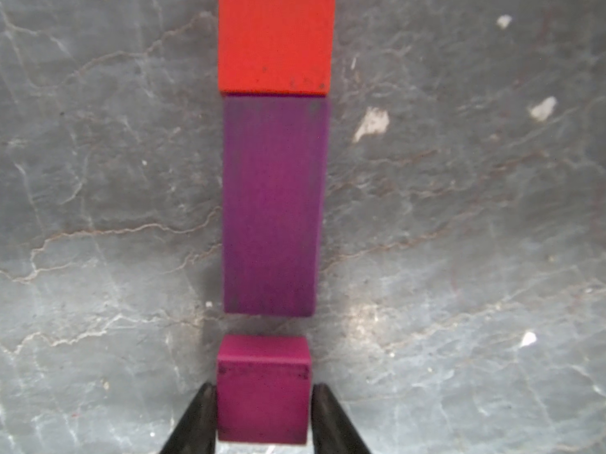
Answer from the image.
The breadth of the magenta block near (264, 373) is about 30 mm.
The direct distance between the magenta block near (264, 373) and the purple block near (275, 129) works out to 68 mm.
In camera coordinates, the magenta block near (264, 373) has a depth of 87 mm.
